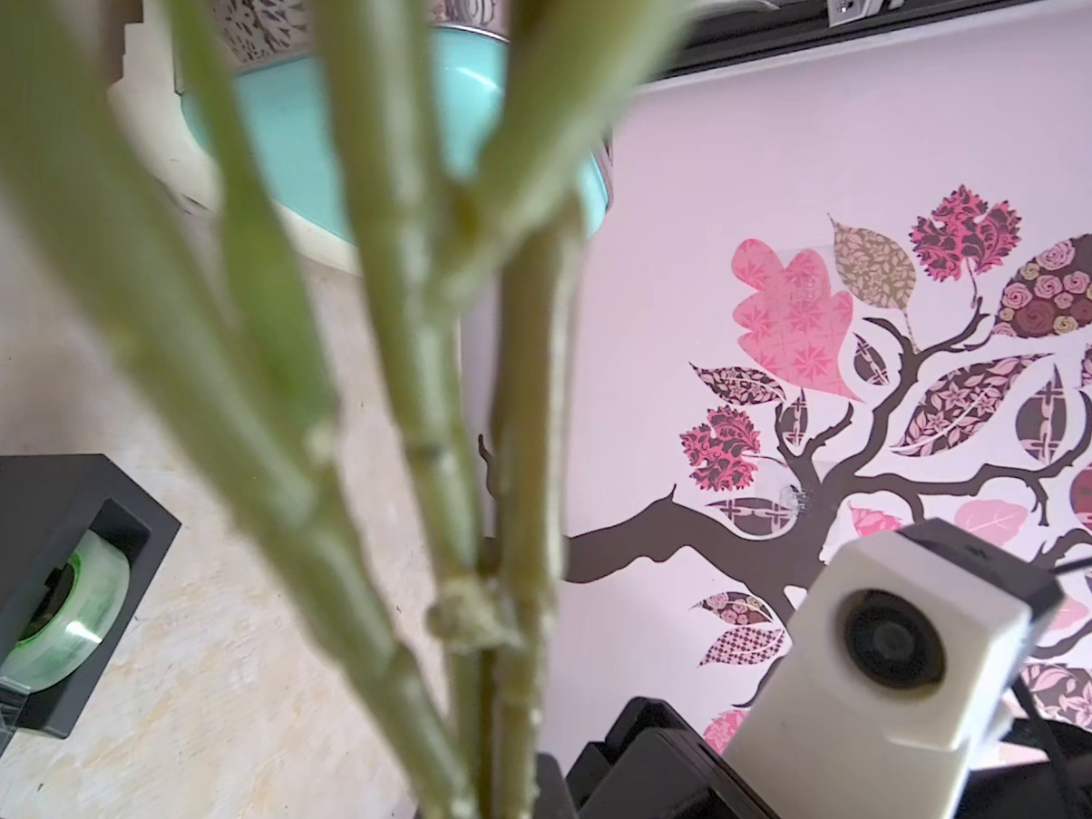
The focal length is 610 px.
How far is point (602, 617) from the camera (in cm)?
70.7
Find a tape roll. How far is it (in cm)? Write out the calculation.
Position in the image: (84, 597)
Edge pixels: (40, 604), (101, 640)
Size in pixels = sqrt((101 - 40)**2 + (640 - 604)**2) = 71 px
Real size ~ 2.1 cm
Distance from the camera = focal length * real size / size in pixels = 610 * 2.1 / 71 = 18.0 cm
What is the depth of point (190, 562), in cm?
31.7
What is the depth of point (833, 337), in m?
0.621
